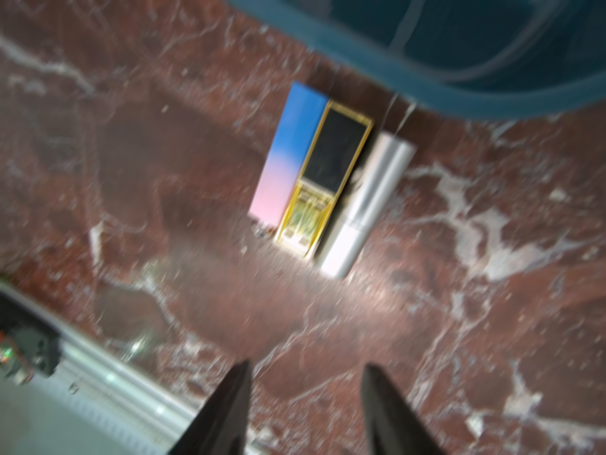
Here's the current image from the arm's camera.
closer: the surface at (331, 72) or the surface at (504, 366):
The surface at (331, 72).
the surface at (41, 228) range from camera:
23.4 cm.
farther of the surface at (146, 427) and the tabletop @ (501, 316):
The surface at (146, 427).
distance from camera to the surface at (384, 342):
17.2 cm.
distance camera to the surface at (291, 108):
12.4 cm.
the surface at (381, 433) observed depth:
7.4 cm.
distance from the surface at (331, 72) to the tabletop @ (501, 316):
15.7 cm.
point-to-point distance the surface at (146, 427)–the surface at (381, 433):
32.8 cm.
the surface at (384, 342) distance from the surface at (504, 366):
7.0 cm.
